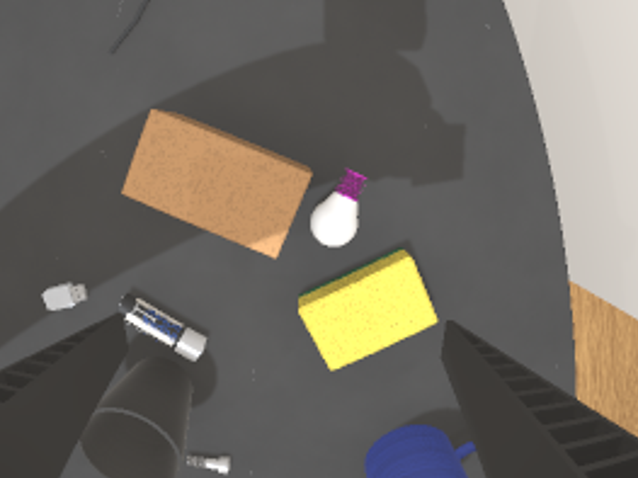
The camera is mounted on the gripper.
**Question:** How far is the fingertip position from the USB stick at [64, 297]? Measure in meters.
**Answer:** 0.248

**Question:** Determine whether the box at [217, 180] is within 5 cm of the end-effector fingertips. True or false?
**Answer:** False.

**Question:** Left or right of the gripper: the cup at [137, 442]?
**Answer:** left

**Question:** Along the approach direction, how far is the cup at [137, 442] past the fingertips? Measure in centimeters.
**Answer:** 11.2

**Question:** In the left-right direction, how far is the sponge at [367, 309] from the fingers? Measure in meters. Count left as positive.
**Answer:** -0.047

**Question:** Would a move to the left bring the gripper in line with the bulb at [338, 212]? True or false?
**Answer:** False.

